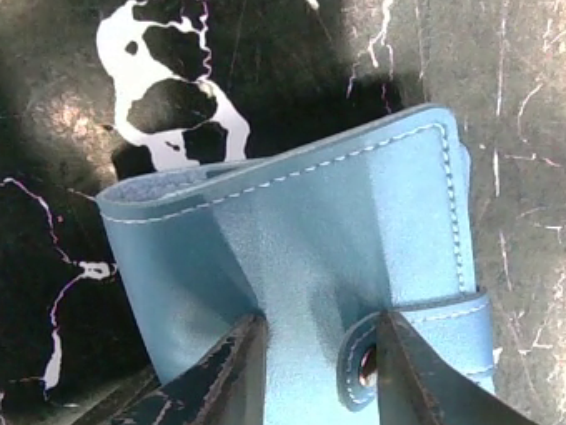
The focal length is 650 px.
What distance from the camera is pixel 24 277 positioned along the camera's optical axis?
0.149m

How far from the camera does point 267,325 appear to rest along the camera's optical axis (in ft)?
0.459

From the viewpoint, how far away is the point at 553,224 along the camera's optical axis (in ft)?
0.515

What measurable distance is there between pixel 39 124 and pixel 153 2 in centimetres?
3.3

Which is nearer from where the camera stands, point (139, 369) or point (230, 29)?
point (230, 29)

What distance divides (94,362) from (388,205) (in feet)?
0.275

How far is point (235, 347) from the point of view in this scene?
0.119 metres

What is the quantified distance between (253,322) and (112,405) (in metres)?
0.050

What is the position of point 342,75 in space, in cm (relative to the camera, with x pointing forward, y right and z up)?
(13.4, 1.2, 2.8)

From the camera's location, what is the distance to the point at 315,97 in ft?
0.444

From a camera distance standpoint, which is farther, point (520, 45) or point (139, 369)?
point (139, 369)

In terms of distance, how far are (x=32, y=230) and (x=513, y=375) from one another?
0.133m

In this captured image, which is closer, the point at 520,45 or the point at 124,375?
the point at 520,45

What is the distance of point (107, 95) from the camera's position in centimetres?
13.1

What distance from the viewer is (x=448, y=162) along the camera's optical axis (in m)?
0.130

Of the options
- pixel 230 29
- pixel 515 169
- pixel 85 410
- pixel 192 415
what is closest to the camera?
pixel 192 415

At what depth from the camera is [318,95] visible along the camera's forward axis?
5.32 inches

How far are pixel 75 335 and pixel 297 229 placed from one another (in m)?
0.064

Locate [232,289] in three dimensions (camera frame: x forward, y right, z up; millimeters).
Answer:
(136, -10, -16)

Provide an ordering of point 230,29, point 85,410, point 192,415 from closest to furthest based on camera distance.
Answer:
point 192,415 < point 230,29 < point 85,410

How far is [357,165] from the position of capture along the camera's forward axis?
0.419 ft

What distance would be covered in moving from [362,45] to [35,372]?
11.0 centimetres

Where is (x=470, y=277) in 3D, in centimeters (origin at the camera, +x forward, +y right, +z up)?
(14.4, 4.2, -1.5)
